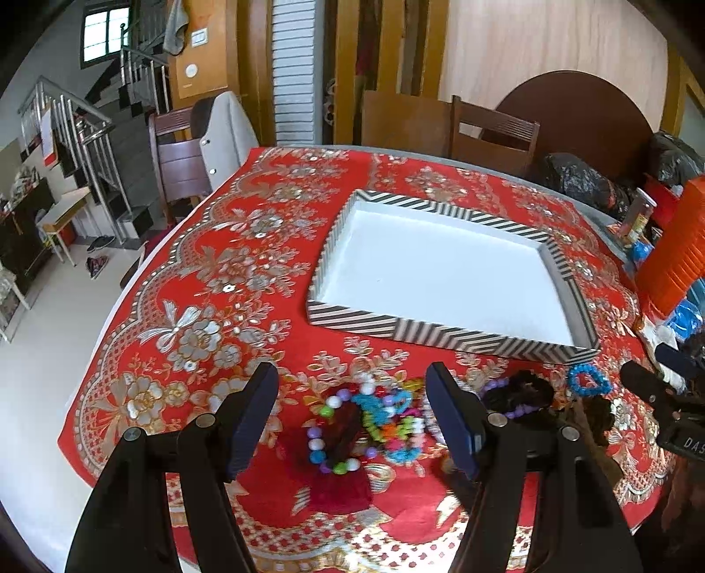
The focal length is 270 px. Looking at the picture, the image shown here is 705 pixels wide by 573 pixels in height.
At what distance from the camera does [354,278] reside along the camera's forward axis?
308mm

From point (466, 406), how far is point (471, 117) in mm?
1096

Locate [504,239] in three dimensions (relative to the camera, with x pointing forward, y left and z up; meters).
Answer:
(0.382, -0.244, 0.092)

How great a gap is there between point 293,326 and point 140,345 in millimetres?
183

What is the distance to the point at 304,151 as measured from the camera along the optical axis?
580 mm

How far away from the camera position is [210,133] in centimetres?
76.8

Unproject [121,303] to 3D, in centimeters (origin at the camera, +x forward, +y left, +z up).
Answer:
(26.7, 31.3, -1.0)

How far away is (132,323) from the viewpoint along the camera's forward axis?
248 mm

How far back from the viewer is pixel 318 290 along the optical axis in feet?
0.888

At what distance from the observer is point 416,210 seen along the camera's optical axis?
38.8cm

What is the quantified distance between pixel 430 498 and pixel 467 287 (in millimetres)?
235

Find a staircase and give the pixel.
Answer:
[101, 145]

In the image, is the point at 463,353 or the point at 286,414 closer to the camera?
the point at 286,414

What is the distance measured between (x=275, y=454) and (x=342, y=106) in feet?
3.952

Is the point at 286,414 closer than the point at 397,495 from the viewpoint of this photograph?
No

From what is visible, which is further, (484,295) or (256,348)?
(484,295)

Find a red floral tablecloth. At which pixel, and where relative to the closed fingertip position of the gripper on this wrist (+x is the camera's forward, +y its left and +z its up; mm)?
(211, 282), offset (168, 172, 52)

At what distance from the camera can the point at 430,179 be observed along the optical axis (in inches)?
20.66

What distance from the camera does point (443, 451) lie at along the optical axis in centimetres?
18.5
